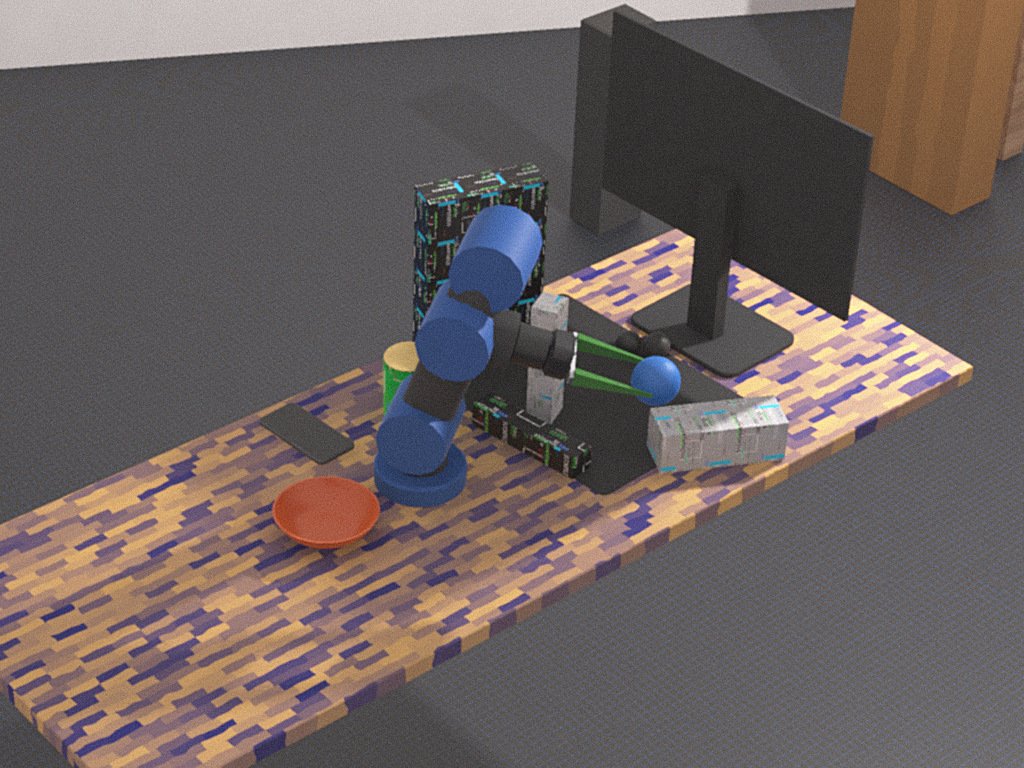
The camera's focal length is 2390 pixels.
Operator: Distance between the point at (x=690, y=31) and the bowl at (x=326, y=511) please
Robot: About 3.38 metres.
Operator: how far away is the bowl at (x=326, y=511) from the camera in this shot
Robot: About 3.34 metres.
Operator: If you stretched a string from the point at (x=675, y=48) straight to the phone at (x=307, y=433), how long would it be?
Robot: About 0.79 metres.
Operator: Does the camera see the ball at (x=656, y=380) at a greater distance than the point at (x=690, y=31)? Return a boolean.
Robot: False
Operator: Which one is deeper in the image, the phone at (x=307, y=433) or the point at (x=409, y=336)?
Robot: The point at (x=409, y=336).
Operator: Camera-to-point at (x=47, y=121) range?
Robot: About 5.92 metres.
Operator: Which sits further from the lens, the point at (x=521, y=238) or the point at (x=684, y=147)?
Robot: The point at (x=684, y=147).
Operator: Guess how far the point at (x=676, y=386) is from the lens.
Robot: About 3.19 metres.
